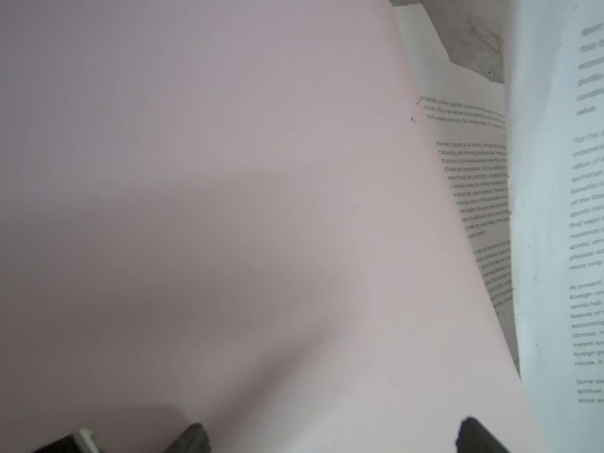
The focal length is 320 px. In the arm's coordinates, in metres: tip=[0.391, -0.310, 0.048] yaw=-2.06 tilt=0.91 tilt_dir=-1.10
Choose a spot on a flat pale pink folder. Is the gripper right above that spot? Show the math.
Flat pale pink folder: at (135, 161)
Spot straight below the gripper: (285, 422)
Error right in the image ≈ -0.057 m
Error up in the image ≈ 0.077 m
Image right, in the arm's axes = (cos(yaw), sin(yaw)) = (cos(-2.06), sin(-2.06)) = (-0.470, -0.883)
Image up, in the arm's axes = (-sin(yaw), cos(yaw)) = (0.883, -0.470)
Move = error right × image right + error up × image up = -0.057 × (-0.470, -0.883) + 0.077 × (0.883, -0.470) = (0.095, 0.014) m
Target = tip + move = (0.391, -0.310) + (0.095, 0.014) = (0.486, -0.296) m
Distance to move = √(0.095² + 0.014²) = 0.096 m
Lined up (within 0.02 m)? 0.096 ≥ 0.02, so no
